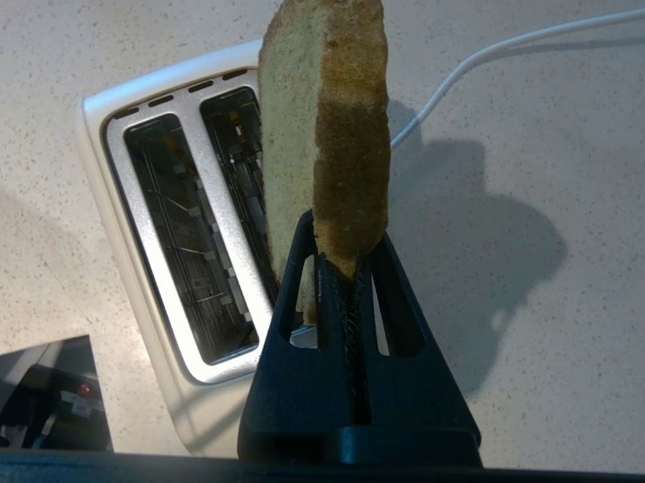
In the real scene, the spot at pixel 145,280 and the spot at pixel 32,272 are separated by 9 inches, point to point.
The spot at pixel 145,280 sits 8 inches from the camera.
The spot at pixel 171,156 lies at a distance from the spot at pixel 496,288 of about 12 inches.
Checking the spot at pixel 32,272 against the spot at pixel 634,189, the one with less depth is the spot at pixel 32,272.
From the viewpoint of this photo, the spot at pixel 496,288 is 16 inches away.
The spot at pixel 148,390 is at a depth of 14 inches.
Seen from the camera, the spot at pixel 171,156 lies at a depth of 9 inches.
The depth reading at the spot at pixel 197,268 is 9 inches.
